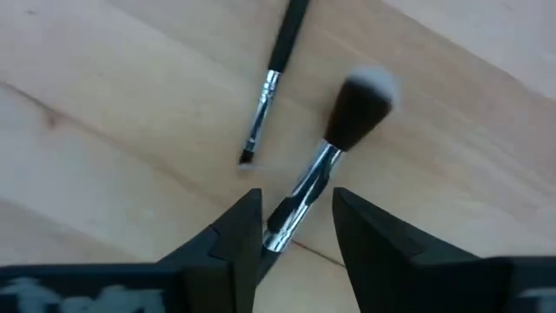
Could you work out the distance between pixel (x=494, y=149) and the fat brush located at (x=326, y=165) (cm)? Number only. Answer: 6.3
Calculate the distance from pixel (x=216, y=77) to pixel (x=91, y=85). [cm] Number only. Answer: 4.7
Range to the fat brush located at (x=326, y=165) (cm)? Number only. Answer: 10.5
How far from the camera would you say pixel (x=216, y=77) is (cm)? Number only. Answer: 10.1
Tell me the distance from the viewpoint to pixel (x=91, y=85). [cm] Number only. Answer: 10.4
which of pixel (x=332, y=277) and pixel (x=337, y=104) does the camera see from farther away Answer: pixel (x=332, y=277)
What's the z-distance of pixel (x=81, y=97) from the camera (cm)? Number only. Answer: 10.5
